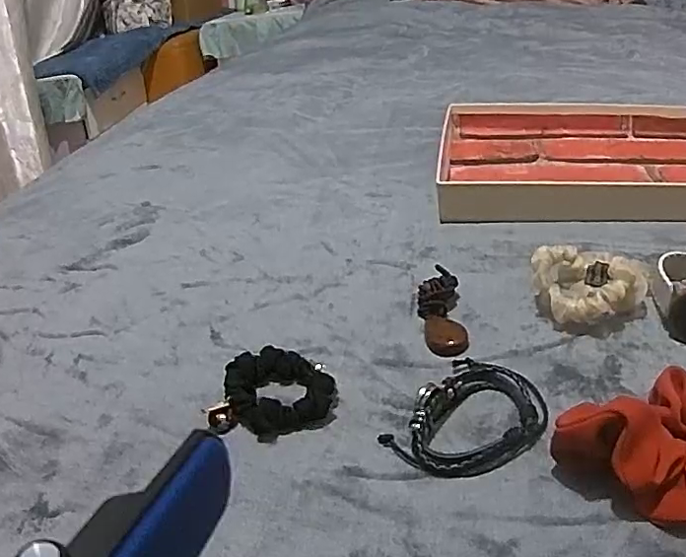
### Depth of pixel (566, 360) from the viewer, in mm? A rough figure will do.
331 mm.

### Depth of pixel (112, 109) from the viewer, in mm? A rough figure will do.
1883 mm.

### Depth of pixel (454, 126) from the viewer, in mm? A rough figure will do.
681 mm.

